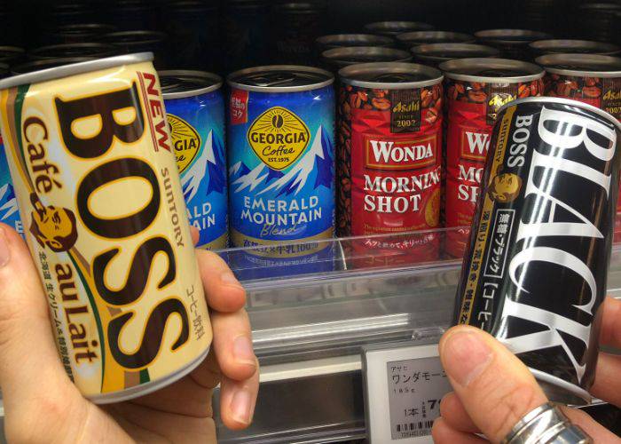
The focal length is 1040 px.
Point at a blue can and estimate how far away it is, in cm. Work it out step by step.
Location: (281, 160)
Opposite edges: (279, 66), (285, 263)
Apparent size = √((285 - 279)² + (263 - 66)²) = 197 px
Actual size ≈ 9.5 cm
Distance = focal length × actual size / apparent size = 1040 × 9.5 / 197 = 50.2 cm
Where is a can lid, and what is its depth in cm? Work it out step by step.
Location: (491, 70)
Opposite edges: (440, 68), (545, 72)
Apparent size = √((545 - 440)² + (72 - 68)²) = 105 px
Actual size ≈ 5.6 cm
Distance = focal length × actual size / apparent size = 1040 × 5.6 / 105 = 55.5 cm
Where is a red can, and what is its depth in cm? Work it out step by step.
Location: (390, 152)
Opposite edges: (387, 63), (390, 246)
Apparent size = √((390 - 387)² + (246 - 63)²) = 183 px
Actual size ≈ 9.0 cm
Distance = focal length × actual size / apparent size = 1040 × 9.0 / 183 = 51.1 cm
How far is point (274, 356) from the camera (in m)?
0.477
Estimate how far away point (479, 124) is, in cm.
50.9
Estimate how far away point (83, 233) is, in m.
0.385
